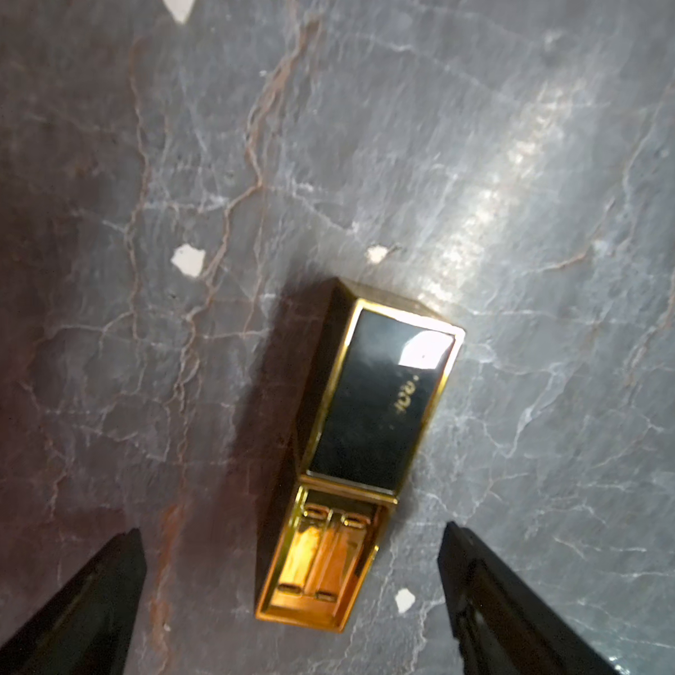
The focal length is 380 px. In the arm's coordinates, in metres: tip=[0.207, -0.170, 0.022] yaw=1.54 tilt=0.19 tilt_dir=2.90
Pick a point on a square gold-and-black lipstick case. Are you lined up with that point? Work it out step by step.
Square gold-and-black lipstick case: pixel (388, 347)
Going straight down, the gripper lands at: (292, 549)
Error right in the image ≈ 0.018 m
Error up in the image ≈ 0.053 m
Image right, in the arm's axes = (cos(yaw), sin(yaw)) = (cos(1.54), sin(1.54)) = (0.031, 1.000)
Image up, in the arm's axes = (-sin(yaw), cos(yaw)) = (-1.000, 0.031)
Move = error right × image right + error up × image up = 0.018 × (0.031, 1.000) + 0.053 × (-1.000, 0.031) = (-0.052, 0.020) m
Target = tip + move = (0.207, -0.170) + (-0.052, 0.020) = (0.155, -0.150) m
Distance to move = √((-0.052)² + 0.020²) = 0.056 m
Lined up (within 0.02 m)? 0.056 ≥ 0.02, so no
